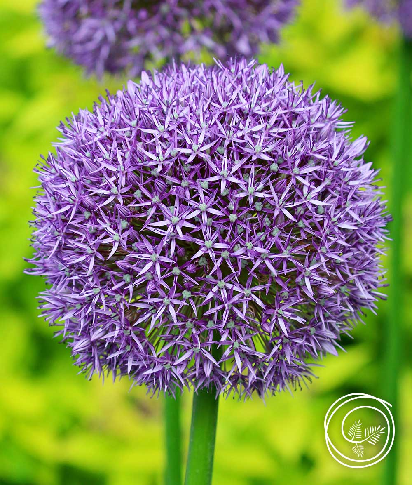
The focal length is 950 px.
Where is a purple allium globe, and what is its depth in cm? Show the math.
Pixel: (207, 229)
Endpoints: (32, 261), (381, 203)
Size in the image = √((381 − 32)² + (261 − 203)²) = 354 px
True size ≈ 12.0 cm
Depth = focal length × true size / size in the image = 950 × 12.0 / 354 = 32.2 cm
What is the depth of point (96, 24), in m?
0.429
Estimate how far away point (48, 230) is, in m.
0.328
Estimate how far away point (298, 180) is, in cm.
31.9
